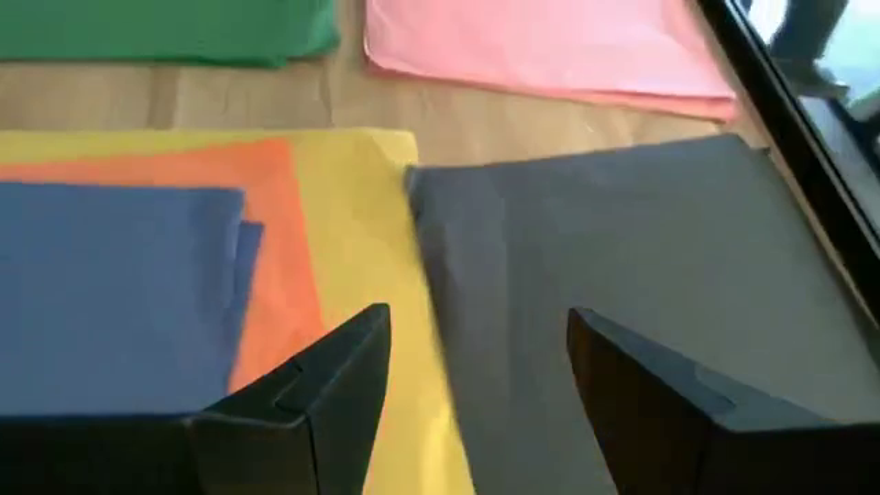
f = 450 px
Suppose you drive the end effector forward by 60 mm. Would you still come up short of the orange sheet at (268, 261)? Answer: Yes.
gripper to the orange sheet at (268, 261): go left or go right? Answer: Left.
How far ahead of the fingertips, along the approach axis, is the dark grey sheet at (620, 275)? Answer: 153 mm.
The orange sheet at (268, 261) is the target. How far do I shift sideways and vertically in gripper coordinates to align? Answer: 97 mm to the left / 28 mm down.
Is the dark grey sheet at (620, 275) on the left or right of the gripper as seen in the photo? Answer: Right.
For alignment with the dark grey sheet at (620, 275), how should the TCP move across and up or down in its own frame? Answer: 99 mm to the right / 55 mm down.
